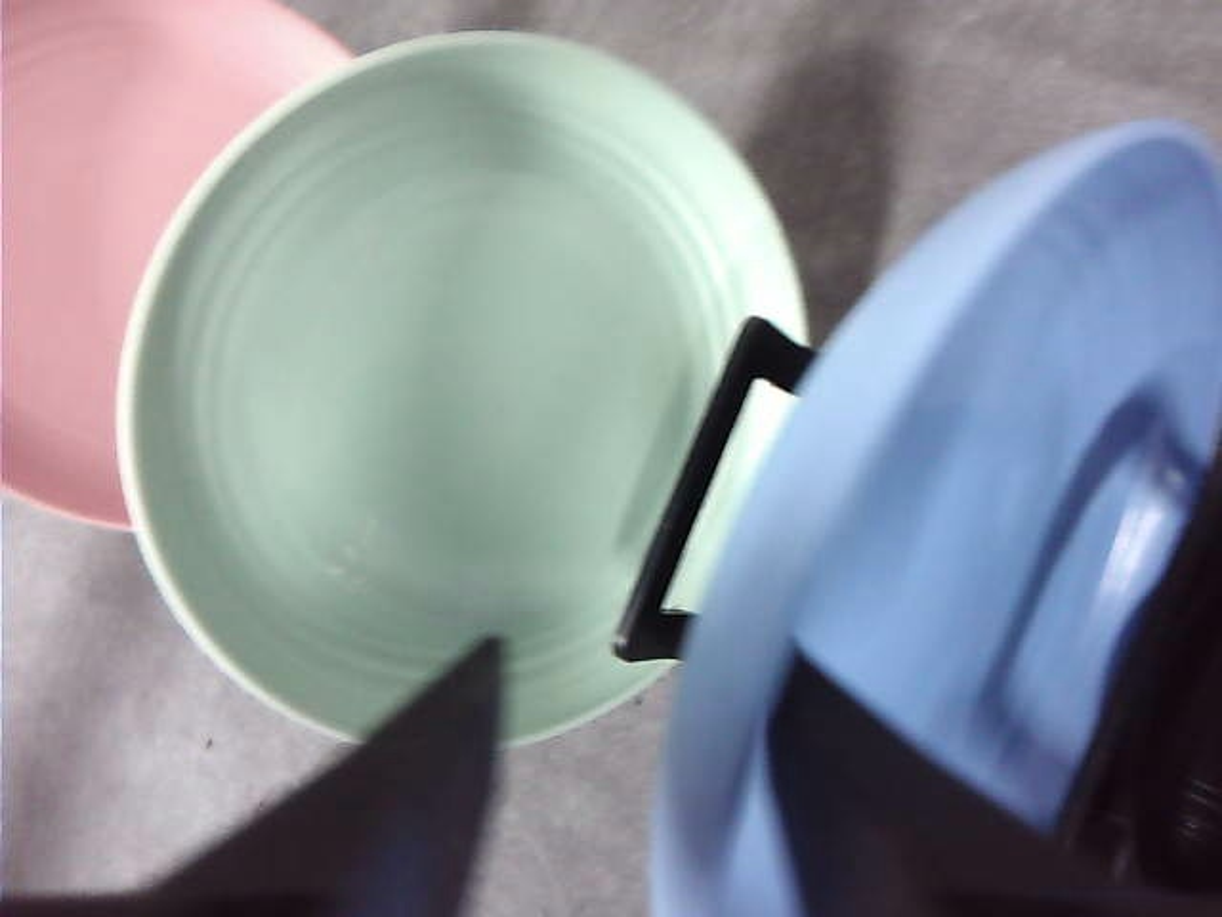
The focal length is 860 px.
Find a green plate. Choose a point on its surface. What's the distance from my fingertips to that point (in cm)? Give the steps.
Where the fingertips would meet: at (633, 662), depth: about 12.3 cm
Green plate: at (443, 306), depth: about 24.4 cm
Ahead = object depth - fingertip depth = 24.4 - 12.3 = 12.1 cm
Right of the fingertips: about -5.3 cm
Down from the fingertips: about -7.2 cm
Distance = sqrt(ahead^2 + right^2 + down^2) = sqrt(12.1^2 + (-5.3)^2 + (-7.2)^2) = 15.0 cm
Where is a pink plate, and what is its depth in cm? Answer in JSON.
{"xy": [125, 90], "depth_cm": 31.2}
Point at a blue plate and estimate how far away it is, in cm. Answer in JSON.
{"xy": [965, 514], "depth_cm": 18.7}
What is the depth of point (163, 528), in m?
0.203
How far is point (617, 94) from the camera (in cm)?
23.8
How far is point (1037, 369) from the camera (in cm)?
18.0
